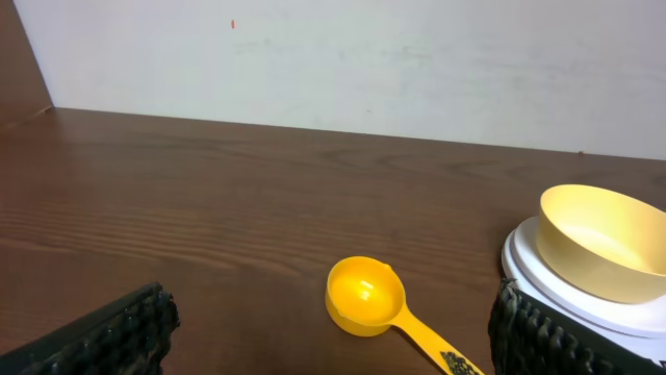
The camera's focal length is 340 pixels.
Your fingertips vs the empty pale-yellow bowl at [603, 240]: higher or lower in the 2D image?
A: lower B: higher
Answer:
A
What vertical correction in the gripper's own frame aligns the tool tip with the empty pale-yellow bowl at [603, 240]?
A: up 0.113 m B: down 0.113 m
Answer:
B
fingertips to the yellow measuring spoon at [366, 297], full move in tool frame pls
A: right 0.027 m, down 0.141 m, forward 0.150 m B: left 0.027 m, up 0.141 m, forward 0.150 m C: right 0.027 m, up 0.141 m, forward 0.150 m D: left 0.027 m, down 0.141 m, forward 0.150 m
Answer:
A
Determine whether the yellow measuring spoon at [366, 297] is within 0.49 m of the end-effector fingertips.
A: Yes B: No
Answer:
A
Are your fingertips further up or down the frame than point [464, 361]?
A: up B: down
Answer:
A
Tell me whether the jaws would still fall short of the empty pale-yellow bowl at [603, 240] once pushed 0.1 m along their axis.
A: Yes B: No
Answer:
A
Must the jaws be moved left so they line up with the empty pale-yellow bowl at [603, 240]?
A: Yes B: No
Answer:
B
